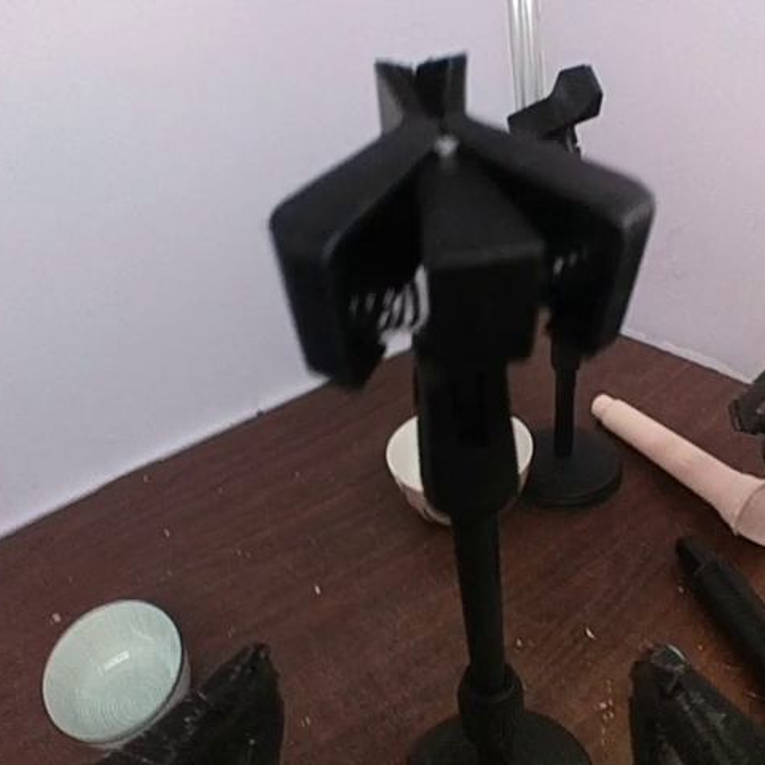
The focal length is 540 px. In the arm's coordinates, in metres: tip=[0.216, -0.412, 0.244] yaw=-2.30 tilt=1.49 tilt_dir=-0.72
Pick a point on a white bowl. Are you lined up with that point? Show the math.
White bowl: pixel (115, 673)
Going straight down, the gripper lands at: (456, 676)
Error right in the picture ~ -0.253 m
Error up in the picture ~ 0.103 m
Picture right, in the arm's axes = (cos(yaw), sin(yaw)) = (cos(-2.30), sin(-2.30)) = (-0.666, -0.746)
Picture up, in the arm's axes = (-sin(yaw), cos(yaw)) = (0.746, -0.666)
Move = error right * picture right + error up * picture up = -0.253 * (-0.666, -0.746) + 0.103 * (0.746, -0.666) = (0.245, 0.120) m
New position = tip + move = (0.216, -0.412) + (0.245, 0.120) = (0.461, -0.292) m
Distance to move = sqrt(0.245**2 + 0.120**2) = 0.273 m
Lined up (within 0.02 m)? 0.273 >= 0.02, so no
